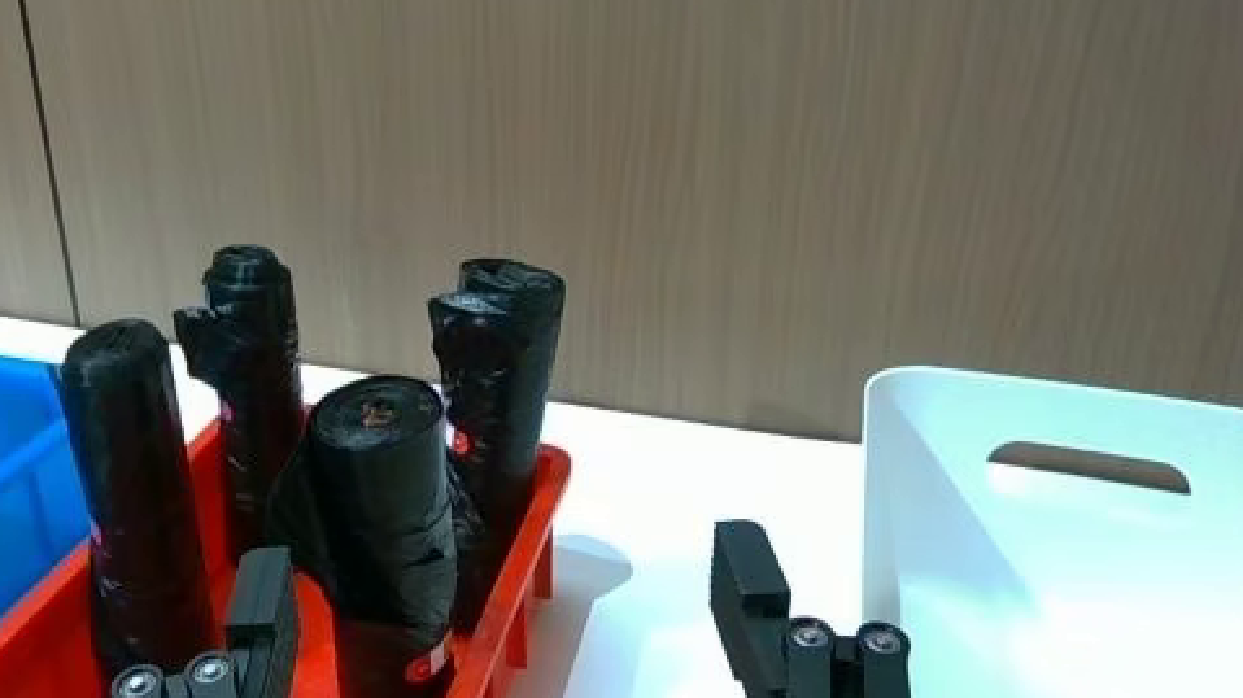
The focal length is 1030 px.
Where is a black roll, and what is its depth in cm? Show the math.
Position in the image: (154, 618)
Endpoints: (88, 506), (191, 493)
Size in the image = √((191 − 88)² + (506 − 493)²) = 104 px
Real size ≈ 3.7 cm
Depth = focal length × real size ÷ size in the image = 1030 × 3.7 ÷ 104 = 36.6 cm
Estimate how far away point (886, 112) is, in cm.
53.6
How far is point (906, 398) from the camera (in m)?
0.448
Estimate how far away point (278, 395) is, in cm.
46.4
